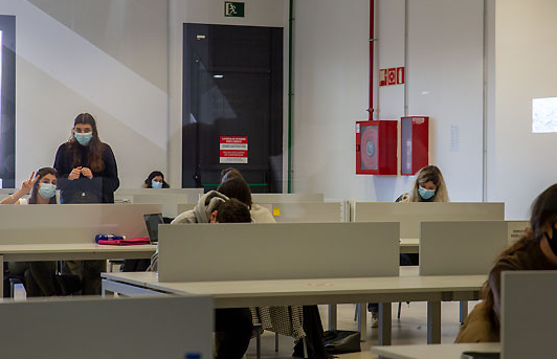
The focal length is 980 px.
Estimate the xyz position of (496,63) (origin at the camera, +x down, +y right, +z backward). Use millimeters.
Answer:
(-996, 1869, -8371)

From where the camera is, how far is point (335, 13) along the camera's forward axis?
10652 mm

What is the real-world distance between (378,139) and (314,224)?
18.4ft

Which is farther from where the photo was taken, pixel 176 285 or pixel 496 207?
pixel 496 207

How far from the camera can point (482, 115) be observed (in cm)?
889

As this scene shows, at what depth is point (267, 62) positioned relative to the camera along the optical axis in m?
10.1

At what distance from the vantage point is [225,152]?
9458 millimetres

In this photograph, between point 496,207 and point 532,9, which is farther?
point 532,9

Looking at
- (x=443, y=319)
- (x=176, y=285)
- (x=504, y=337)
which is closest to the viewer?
(x=504, y=337)

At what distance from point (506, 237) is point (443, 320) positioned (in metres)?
2.57

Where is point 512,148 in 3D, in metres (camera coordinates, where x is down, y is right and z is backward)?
(-0.26, 1.96, -8.22)

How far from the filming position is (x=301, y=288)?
4068 mm

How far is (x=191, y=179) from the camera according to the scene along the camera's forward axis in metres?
9.19

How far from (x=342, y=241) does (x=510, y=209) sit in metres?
3.96

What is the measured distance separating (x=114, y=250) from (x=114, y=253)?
3 cm

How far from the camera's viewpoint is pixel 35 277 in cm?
596

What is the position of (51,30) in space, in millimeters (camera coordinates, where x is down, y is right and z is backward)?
(-1230, -1876, -8022)

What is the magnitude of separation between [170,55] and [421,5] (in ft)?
8.46

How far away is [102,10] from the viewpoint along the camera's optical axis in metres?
8.25

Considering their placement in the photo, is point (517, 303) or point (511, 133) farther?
point (511, 133)

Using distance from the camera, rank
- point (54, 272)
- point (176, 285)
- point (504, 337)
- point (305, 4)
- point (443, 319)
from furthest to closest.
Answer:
point (305, 4) → point (443, 319) → point (54, 272) → point (176, 285) → point (504, 337)

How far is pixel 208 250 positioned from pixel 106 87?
441 centimetres

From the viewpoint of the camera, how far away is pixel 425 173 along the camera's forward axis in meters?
7.23
